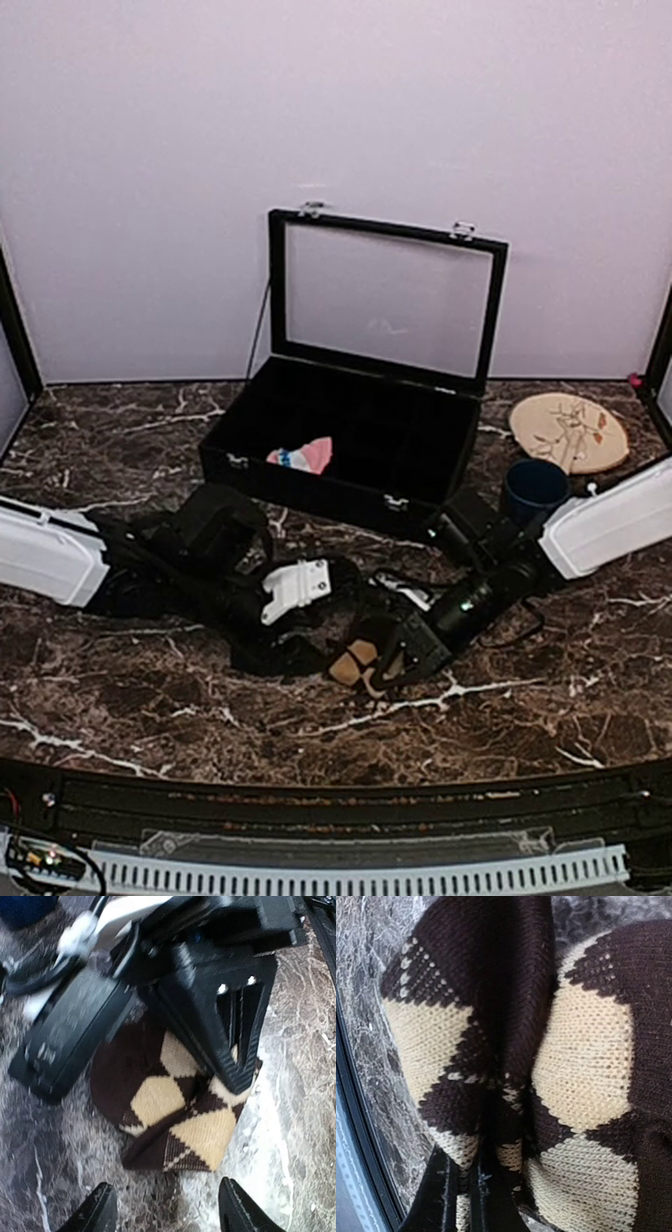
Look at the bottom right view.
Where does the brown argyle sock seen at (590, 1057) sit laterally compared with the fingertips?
2.5 cm right

